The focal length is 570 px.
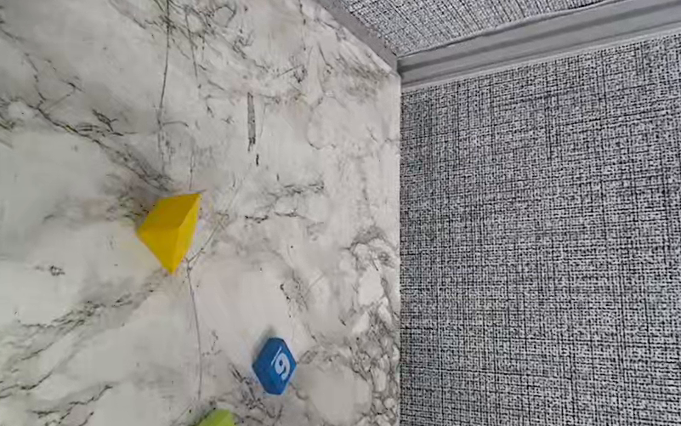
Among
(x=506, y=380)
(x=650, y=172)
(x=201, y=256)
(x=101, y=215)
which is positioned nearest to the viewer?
(x=101, y=215)

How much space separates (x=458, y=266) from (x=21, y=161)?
54.3 cm

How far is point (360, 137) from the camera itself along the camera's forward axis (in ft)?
2.088

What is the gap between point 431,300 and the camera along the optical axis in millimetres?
740

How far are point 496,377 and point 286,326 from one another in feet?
1.022

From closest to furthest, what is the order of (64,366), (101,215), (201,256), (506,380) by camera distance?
(64,366)
(101,215)
(201,256)
(506,380)

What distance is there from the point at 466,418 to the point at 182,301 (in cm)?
43.2

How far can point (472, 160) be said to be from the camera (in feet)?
2.436

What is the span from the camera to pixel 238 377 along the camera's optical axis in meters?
0.437

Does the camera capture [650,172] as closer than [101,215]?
No

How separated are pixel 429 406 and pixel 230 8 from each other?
1.644ft

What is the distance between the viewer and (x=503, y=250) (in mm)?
705

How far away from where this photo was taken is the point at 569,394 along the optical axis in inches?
25.38

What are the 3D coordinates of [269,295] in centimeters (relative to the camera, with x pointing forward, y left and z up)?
(47.6, 6.0, -6.5)

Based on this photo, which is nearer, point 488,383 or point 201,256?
point 201,256

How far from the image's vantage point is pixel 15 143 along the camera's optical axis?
0.296 meters

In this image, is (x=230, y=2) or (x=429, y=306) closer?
(x=230, y=2)

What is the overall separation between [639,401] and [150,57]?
567 millimetres

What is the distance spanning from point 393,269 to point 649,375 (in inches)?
11.02

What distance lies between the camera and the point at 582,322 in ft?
2.132

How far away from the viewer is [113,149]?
351 millimetres

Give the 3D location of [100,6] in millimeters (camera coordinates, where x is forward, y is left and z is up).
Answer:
(348, 152, 122)

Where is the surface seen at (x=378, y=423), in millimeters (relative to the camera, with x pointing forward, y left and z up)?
(623, -39, -211)
